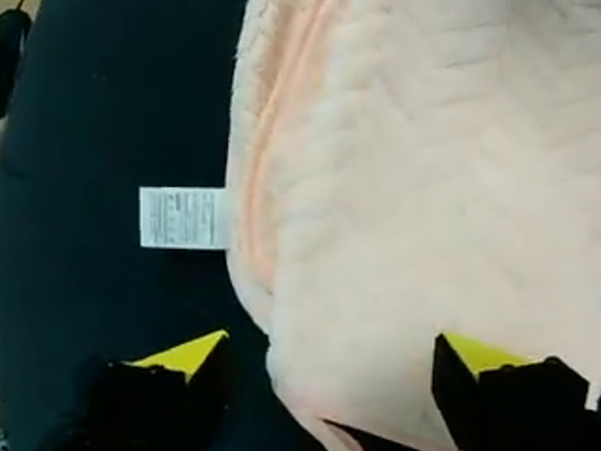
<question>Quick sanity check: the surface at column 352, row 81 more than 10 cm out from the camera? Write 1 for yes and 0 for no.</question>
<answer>1</answer>
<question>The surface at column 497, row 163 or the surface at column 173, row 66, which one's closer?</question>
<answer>The surface at column 497, row 163.</answer>
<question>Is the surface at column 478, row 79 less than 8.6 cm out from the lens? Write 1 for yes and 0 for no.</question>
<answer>0</answer>
